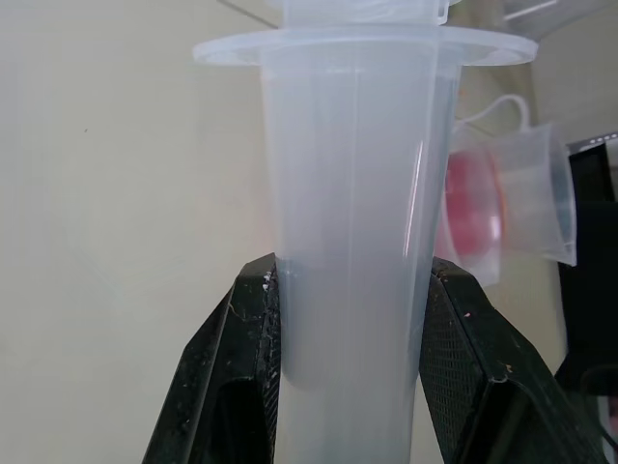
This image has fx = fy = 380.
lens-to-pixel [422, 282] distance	0.078 m
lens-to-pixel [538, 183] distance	0.238 m
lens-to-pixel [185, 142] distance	0.172 m
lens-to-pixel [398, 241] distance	0.073 m
